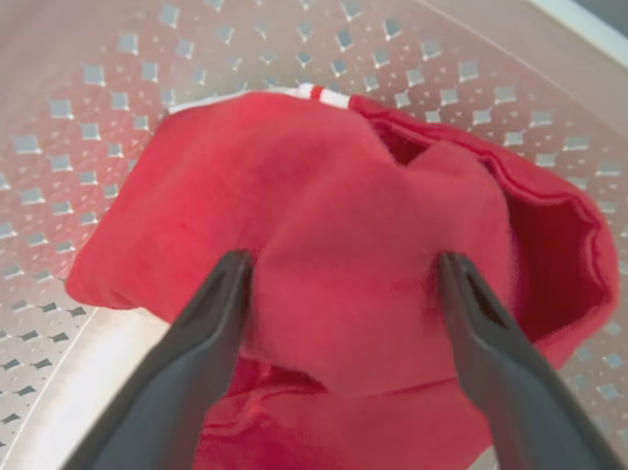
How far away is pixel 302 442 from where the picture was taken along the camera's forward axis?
129 mm

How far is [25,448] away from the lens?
0.178m

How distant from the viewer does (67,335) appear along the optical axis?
17.7 cm

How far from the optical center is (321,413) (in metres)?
0.126

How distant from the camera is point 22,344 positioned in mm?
163

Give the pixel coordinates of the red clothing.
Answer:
[341, 200]

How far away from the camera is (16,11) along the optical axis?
106mm

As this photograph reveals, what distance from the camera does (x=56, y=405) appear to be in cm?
18.0
